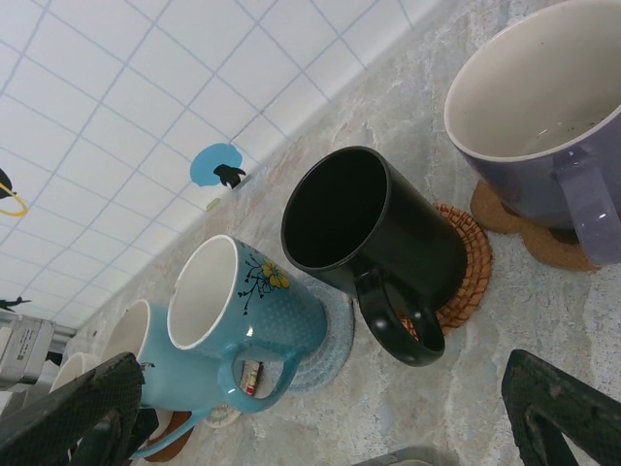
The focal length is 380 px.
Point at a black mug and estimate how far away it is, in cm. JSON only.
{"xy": [374, 234], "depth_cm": 18.7}
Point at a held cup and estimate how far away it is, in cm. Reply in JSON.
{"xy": [166, 373], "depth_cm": 29.1}
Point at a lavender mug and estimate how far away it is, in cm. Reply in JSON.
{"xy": [529, 116], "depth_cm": 22.8}
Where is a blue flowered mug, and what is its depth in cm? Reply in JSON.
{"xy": [244, 302], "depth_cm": 23.9}
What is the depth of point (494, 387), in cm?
21.4
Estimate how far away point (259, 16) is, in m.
0.41
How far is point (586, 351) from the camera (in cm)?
19.2
